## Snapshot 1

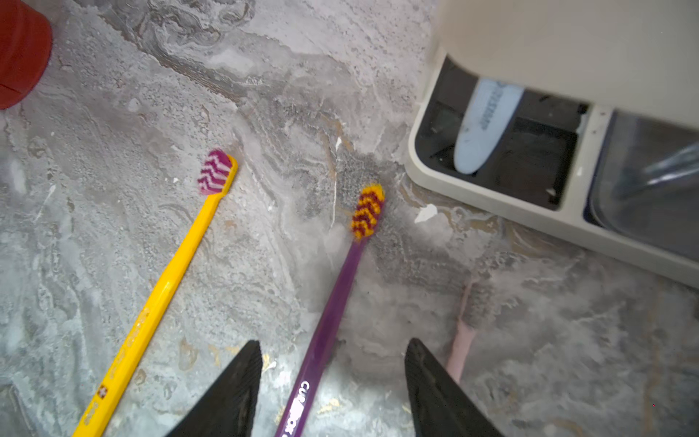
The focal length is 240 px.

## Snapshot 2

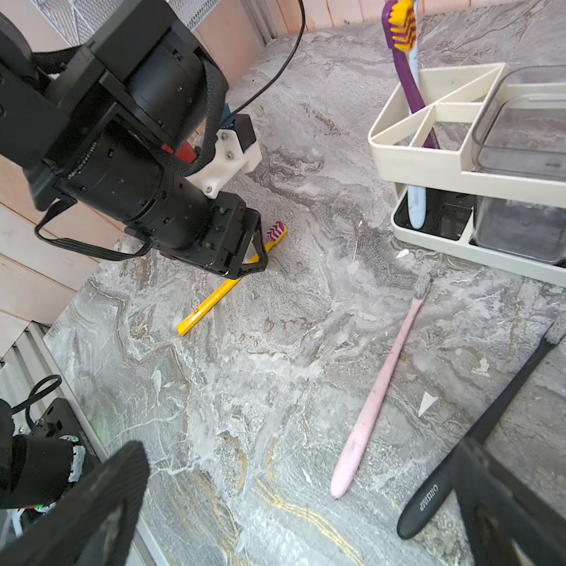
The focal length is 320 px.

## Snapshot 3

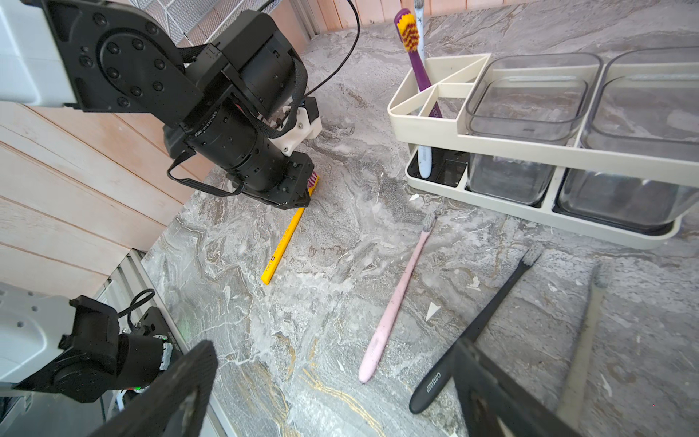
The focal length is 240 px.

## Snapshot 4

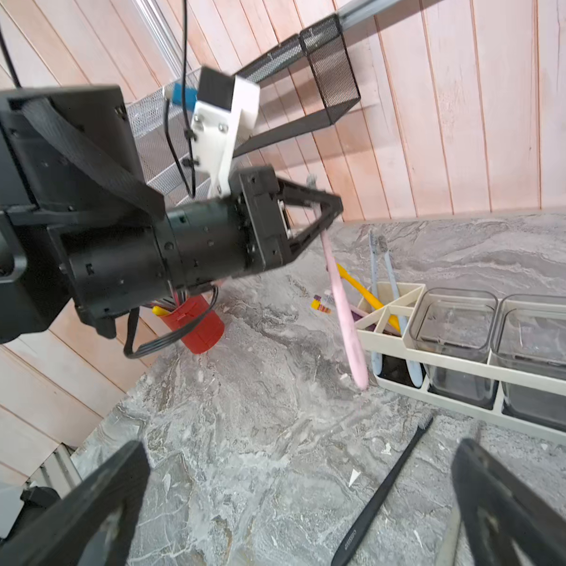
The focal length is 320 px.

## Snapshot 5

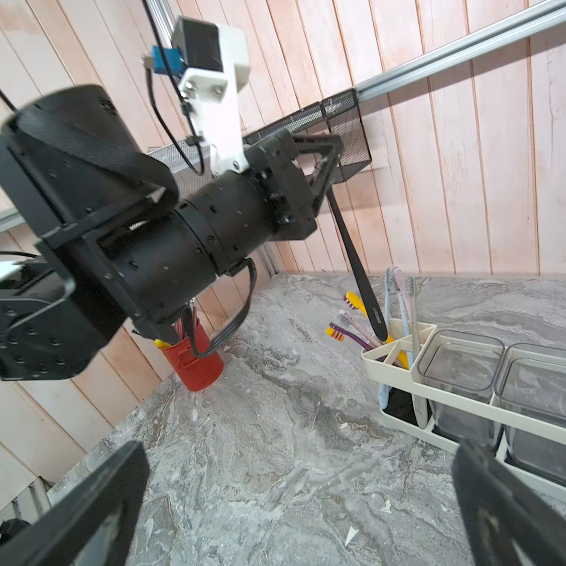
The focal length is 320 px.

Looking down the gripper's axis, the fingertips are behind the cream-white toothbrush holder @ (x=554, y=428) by 12.7 centimeters.
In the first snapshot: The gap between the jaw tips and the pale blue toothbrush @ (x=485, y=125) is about 10.2 centimeters.
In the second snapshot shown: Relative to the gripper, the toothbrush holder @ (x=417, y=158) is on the right.
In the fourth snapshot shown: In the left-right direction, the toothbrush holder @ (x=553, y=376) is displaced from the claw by 21.2 centimeters to the right.
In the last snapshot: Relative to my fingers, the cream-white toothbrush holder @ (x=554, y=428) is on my right.
